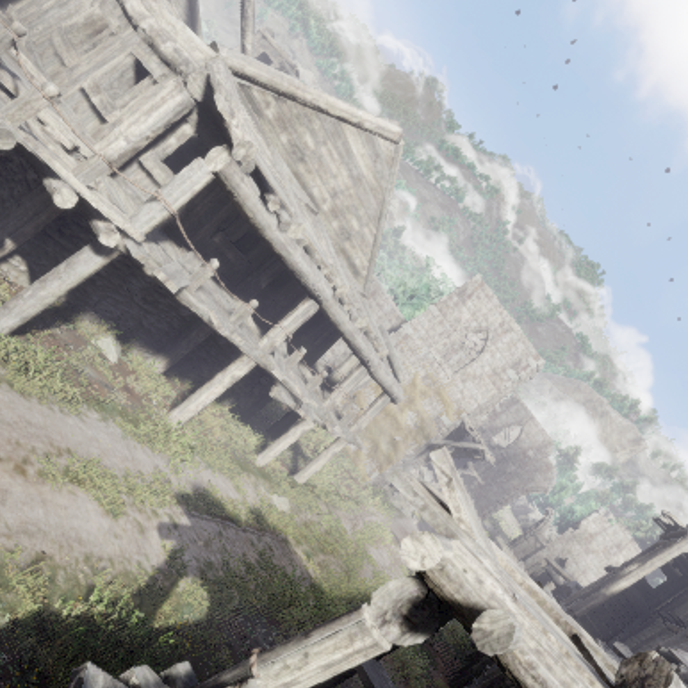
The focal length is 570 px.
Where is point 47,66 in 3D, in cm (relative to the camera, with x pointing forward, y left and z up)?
(1434, 613, 569)

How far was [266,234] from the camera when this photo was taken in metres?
12.7

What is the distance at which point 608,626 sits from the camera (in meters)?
20.0

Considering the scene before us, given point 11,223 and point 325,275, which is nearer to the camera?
point 11,223

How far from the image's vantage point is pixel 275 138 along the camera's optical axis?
14481 mm

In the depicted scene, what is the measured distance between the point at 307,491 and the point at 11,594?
13742 millimetres

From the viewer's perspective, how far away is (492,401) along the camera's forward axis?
99.0 feet

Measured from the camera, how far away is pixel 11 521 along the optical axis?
758 cm

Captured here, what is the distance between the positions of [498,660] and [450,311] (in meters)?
27.7

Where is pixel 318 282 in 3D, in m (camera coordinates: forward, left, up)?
(14.30, 0.51, 1.36)

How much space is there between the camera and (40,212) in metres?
12.1

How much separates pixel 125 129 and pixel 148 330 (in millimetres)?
5031

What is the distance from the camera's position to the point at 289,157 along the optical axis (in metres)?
15.0

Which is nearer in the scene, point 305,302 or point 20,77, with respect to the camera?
point 20,77

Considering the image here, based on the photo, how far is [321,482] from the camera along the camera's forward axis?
23.3m

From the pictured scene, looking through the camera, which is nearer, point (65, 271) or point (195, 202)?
point (65, 271)

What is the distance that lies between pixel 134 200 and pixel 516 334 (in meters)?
21.2

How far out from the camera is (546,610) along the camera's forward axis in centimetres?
531

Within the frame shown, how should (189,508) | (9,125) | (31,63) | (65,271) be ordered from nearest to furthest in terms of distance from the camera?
(9,125) < (65,271) < (189,508) < (31,63)

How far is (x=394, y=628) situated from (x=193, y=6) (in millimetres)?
26703

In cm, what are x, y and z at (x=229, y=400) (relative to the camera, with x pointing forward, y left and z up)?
(1914, 359, -196)

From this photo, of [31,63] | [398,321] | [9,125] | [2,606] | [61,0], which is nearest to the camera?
[2,606]

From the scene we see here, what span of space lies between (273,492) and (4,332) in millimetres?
8114
